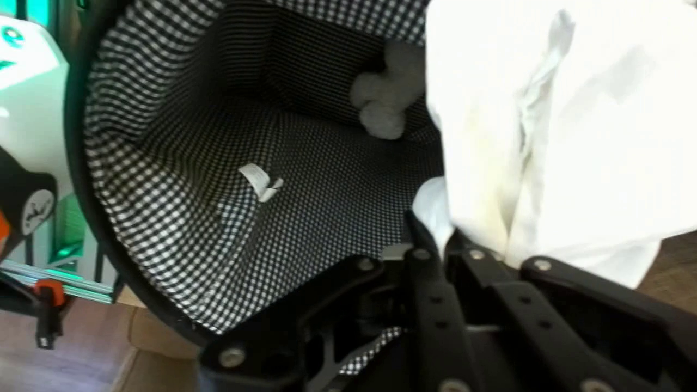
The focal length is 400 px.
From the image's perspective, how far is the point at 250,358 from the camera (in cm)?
8.4

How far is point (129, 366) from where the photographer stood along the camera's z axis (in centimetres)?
109.7

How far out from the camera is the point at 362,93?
517 millimetres

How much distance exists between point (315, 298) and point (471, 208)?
7.6cm

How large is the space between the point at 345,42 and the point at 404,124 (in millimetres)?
130

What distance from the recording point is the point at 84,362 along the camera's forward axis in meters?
2.083

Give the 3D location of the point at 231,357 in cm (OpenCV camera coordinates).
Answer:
(-2.5, 3.4, 8.4)

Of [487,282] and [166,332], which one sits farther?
[166,332]

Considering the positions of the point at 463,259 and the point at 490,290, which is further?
the point at 463,259

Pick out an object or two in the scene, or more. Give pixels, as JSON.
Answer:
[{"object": "towel", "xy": [544, 135]}, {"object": "label", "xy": [256, 177]}]

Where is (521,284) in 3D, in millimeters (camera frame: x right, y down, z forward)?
(44, 23, 104)

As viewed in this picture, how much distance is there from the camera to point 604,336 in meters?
0.106

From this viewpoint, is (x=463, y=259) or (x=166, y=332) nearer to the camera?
(x=463, y=259)

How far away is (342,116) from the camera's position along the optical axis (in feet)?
1.800

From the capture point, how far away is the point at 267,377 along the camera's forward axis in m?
0.086

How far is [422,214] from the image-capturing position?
16.1 cm
